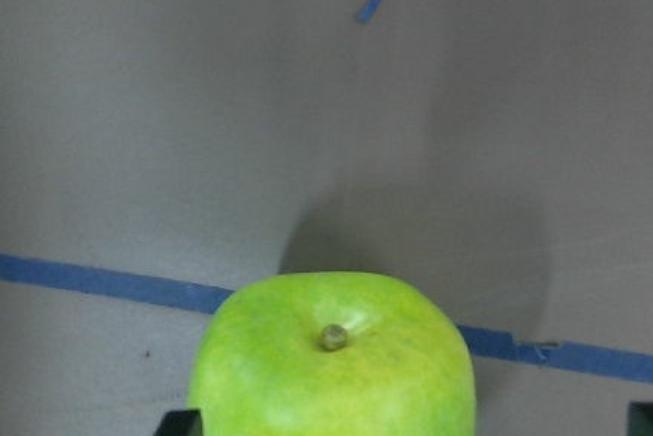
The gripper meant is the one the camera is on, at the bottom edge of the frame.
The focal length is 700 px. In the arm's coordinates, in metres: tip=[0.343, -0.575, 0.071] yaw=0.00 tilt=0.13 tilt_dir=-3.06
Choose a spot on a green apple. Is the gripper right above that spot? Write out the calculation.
Green apple: pixel (331, 387)
Going straight down, the gripper lands at: (412, 406)
Gap right in the image ≈ -0.020 m
Gap up in the image ≈ 0.005 m
Image right, in the arm's axes = (cos(yaw), sin(yaw)) = (cos(0.00), sin(0.00)) = (1.000, 0.000)
Image up, in the arm's axes = (-sin(yaw), cos(yaw)) = (0.000, 1.000)
Move = gap right × image right + gap up × image up = -0.020 × (1.000, 0.000) + 0.005 × (0.000, 1.000) = (-0.020, 0.005) m
Target = tip + move = (0.343, -0.575) + (-0.020, 0.005) = (0.323, -0.570) m
Length of the move = √((-0.020)² + 0.005²) = 0.021 m
Lined up (within 0.02 m)? 0.021 ≥ 0.02, so no
